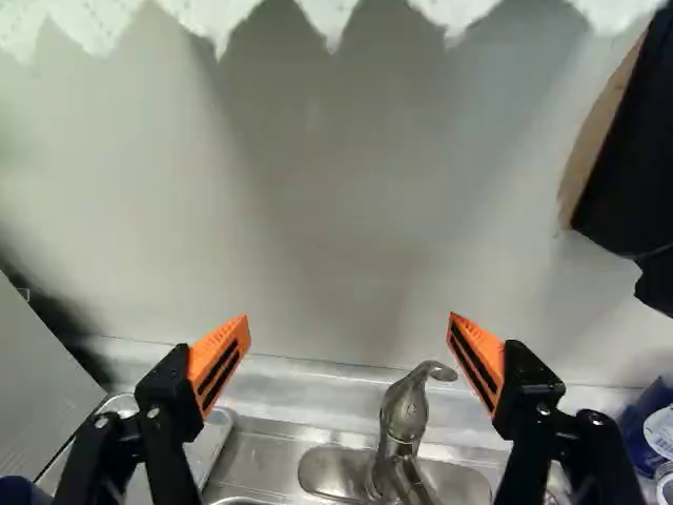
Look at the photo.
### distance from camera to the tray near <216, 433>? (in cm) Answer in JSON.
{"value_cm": 39.1}

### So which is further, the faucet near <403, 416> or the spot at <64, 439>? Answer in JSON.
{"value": "spot at <64, 439>"}

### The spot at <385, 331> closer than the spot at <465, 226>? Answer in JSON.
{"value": false}

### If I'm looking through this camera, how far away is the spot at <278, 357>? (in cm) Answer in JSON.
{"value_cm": 40.7}

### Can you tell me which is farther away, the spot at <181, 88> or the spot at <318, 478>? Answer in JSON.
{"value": "spot at <318, 478>"}

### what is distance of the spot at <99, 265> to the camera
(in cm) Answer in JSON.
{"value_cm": 35.2}

